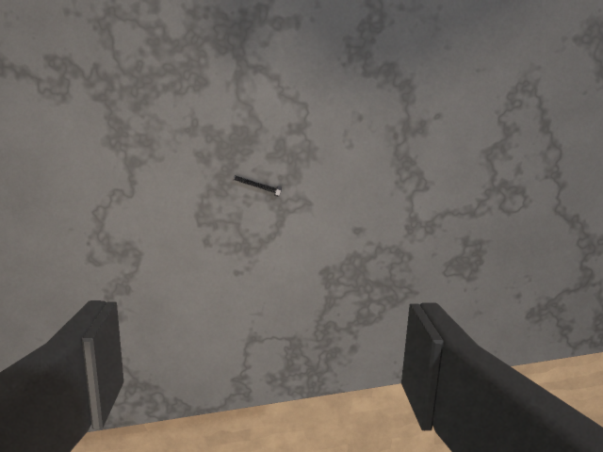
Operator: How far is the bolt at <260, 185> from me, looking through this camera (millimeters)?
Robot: 326mm
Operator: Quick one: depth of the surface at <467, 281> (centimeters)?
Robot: 37cm
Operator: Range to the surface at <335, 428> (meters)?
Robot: 1.36m
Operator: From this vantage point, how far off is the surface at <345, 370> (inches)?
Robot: 15in
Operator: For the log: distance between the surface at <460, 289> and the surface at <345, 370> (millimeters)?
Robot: 106mm
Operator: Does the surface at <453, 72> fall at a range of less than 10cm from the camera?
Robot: no
